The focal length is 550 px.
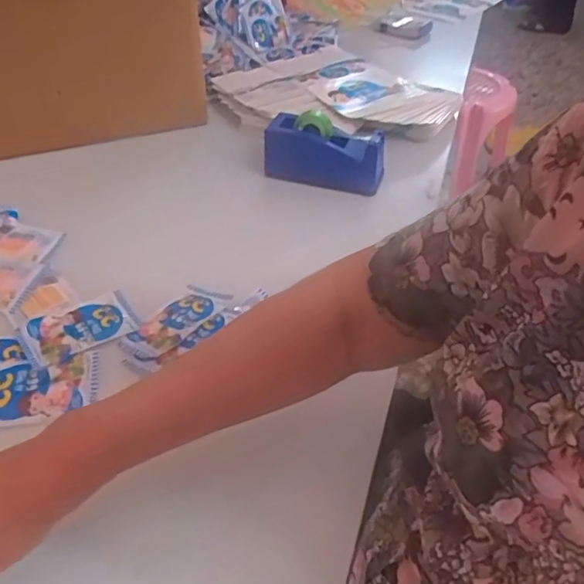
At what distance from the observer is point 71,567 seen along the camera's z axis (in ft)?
1.201

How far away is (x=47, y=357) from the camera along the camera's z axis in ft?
1.580

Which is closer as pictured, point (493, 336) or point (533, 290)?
point (533, 290)

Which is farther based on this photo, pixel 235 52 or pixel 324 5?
pixel 324 5

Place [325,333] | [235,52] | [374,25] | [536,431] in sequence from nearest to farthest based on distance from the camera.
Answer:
1. [536,431]
2. [325,333]
3. [235,52]
4. [374,25]

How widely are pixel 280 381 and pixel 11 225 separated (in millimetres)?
420

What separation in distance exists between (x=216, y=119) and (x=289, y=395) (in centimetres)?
57.3

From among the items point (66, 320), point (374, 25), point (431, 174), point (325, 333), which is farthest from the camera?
point (374, 25)

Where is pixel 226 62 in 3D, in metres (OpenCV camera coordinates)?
(-0.110, -0.386, 0.928)

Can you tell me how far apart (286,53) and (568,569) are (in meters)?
0.998

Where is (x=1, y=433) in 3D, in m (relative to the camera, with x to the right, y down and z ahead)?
(-0.227, 0.111, 0.432)

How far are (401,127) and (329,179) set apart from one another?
15.8cm

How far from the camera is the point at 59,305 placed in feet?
1.758

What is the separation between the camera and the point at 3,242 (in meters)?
0.599

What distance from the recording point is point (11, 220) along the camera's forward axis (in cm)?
62.6

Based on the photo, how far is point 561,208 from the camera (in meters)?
0.246

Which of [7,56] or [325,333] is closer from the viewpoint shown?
[325,333]

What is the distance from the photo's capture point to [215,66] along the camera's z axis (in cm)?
91.4

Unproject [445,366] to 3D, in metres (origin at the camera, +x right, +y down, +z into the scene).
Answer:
(0.089, 0.043, 0.320)

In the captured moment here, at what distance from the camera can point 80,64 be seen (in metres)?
0.767

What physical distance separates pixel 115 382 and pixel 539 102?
8.331 ft

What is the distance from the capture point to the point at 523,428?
248 mm

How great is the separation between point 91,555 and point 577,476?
1.029 feet
